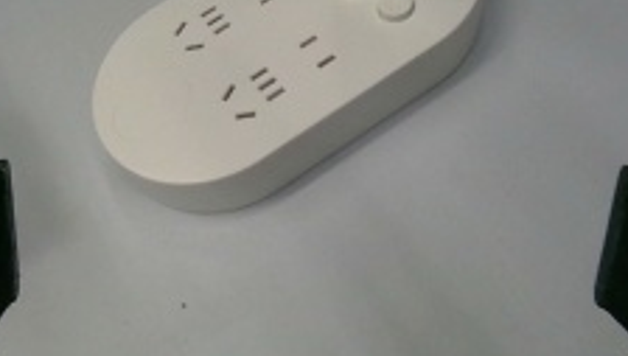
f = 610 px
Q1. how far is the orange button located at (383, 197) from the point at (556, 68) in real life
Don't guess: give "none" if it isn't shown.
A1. none

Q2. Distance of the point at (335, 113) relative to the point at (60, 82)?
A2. Approx. 154mm.

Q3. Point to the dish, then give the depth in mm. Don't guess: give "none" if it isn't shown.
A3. none

